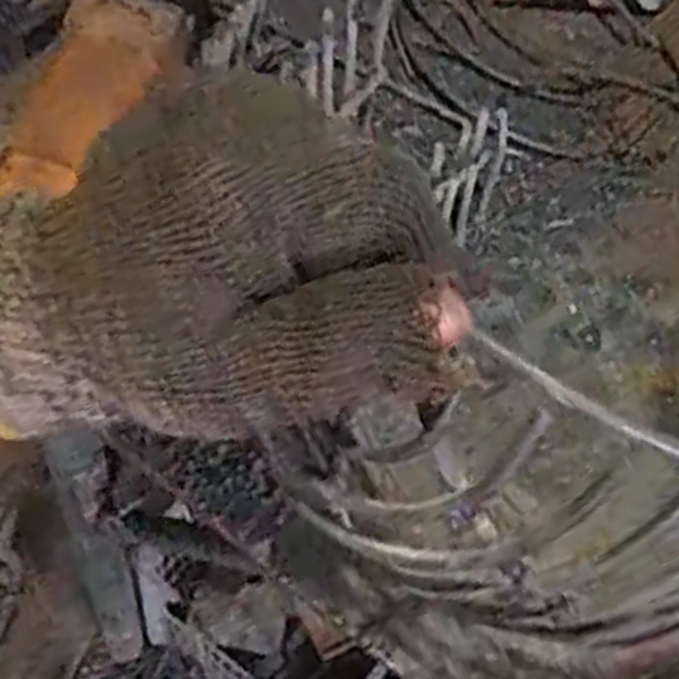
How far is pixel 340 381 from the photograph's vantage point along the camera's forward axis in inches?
9.26

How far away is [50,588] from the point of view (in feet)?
4.438

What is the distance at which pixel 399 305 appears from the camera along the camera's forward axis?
0.227m

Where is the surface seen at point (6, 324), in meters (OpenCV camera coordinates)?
(-0.087, -0.004, 0.270)

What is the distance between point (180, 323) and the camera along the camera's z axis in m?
0.240

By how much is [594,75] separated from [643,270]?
0.154m

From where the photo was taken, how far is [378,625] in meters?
0.497

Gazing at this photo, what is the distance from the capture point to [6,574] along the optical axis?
53.36 inches

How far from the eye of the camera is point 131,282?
0.244 meters

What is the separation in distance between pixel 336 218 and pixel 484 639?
1.068 feet

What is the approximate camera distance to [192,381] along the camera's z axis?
0.806 ft

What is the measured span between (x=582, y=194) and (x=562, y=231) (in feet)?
0.119

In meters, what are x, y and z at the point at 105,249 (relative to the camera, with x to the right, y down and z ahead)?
(-0.057, -0.022, 0.249)

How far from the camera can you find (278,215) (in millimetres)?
233

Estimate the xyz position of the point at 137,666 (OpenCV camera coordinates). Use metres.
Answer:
(-0.259, 0.418, 1.317)

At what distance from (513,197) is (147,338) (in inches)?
17.25
